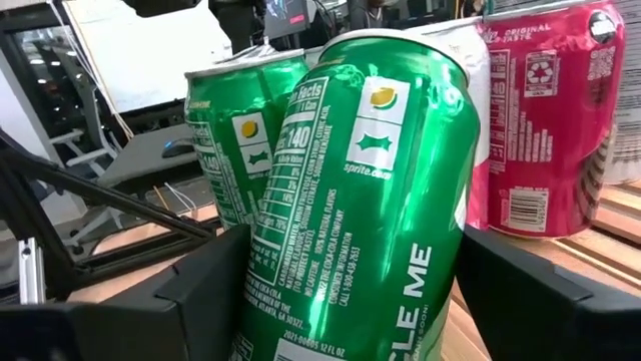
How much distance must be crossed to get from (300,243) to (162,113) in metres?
3.230

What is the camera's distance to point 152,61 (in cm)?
271.2

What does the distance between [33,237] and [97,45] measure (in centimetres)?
275.0

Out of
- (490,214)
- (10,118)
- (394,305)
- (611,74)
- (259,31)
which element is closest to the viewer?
(394,305)

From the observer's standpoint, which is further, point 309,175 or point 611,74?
point 611,74

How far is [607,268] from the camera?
0.165 meters

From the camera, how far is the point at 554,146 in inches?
6.26

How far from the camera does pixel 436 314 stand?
0.082m

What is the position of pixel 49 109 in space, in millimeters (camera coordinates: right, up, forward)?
(-2493, 625, 2882)

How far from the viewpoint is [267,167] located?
0.410ft

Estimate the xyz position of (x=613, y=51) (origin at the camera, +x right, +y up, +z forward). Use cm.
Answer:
(12.8, 5.7, 14.3)

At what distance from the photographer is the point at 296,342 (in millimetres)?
74

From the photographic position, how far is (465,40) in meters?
0.138

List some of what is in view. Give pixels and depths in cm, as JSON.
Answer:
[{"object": "wall", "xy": [158, 58], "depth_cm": 272.0}, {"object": "green canned beverage", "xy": [351, 202], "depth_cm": 7.8}, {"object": "red can", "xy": [546, 120], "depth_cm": 15.5}]

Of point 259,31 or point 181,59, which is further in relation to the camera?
point 181,59

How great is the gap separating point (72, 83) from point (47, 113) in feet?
1.293

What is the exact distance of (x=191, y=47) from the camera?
277.4 cm

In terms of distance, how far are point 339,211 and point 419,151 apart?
0.025m
